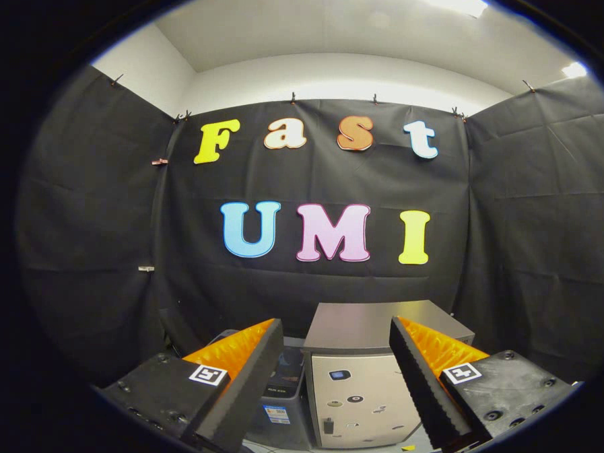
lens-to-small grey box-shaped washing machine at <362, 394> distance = 36.0 cm
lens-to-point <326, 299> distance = 99.8 cm
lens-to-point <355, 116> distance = 114.6 cm
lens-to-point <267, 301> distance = 103.1 cm
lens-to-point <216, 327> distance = 106.2 cm
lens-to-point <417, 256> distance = 96.6 cm
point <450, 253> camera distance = 93.8 cm
